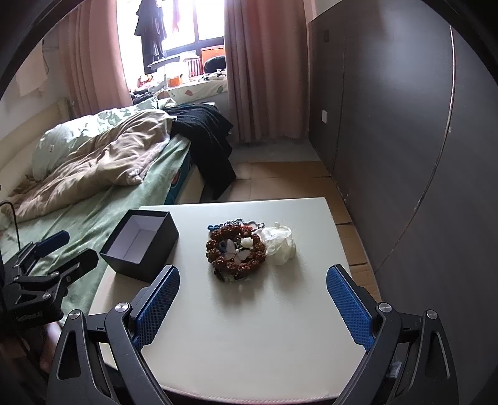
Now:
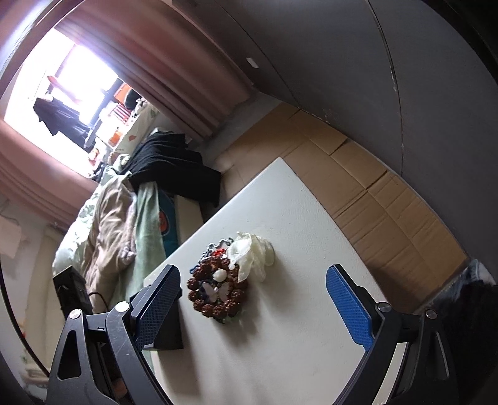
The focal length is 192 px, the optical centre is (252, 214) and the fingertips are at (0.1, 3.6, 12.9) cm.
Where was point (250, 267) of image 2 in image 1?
[277, 249]
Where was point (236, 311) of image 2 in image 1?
[243, 276]
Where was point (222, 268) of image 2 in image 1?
[251, 238]
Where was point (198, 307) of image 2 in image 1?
[214, 254]
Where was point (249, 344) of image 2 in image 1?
[241, 308]
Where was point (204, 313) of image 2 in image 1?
[217, 262]
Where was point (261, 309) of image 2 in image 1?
[266, 284]
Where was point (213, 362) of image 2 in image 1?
[195, 310]
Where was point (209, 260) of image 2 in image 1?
[243, 227]
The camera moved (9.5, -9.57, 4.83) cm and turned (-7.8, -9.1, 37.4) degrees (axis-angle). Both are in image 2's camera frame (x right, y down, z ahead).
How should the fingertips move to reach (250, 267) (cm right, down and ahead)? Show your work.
In image 1: (277, 249)
Lens distortion: small
Without the rotation = (277, 249) rotated by (7.8, 9.1, -37.4) degrees = (315, 192)
Parallax in y = 192 - 267 = -75 px
Pixels from centre = 192 - 214 = -22 px
Depth = (focal length * move down - pixels from centre * move ahead) / parallax = (192 * (-9.57) - (-22) * 4.83) / (-75) = (-1837.44 - (-106.26)) / (-75) = -1731.18 / (-75) = 23.1 cm
Right of the camera = (x - centre x) * depth / focal length = (250 - 252) * 23.1 / 192 = -0.2 cm
Down from the camera = (y - centre y) * depth / focal length = (267 - 214) * 23.1 / 192 = 6.4 cm
From the fingertips = (right, down, depth) - fingertips = (-0.2, 6.4, 23.1) - (0.1, 3.6, 12.9) = (-0.3, 2.8, 10.2) cm
Between the fingers? no
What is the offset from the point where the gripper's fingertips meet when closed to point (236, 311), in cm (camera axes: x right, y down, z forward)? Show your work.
In image 1: (243, 276)
Lens distortion: too large to triangulate
Estimated depth: about 22.5 cm
Right of the camera: about -2.0 cm
Down from the camera: about 12.5 cm
From the fingertips = (right, down, depth) - fingertips = (-2.0, 12.5, 22.5) - (0.1, 3.6, 12.9) = (-2.1, 8.9, 9.6) cm
Between the fingers? no
